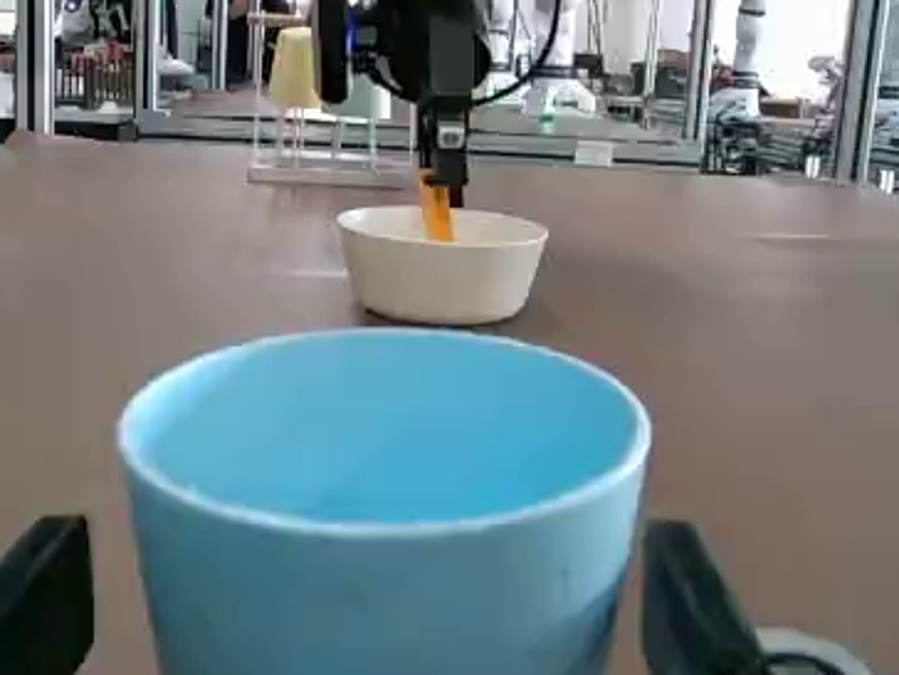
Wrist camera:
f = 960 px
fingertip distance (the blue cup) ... 5.0cm.
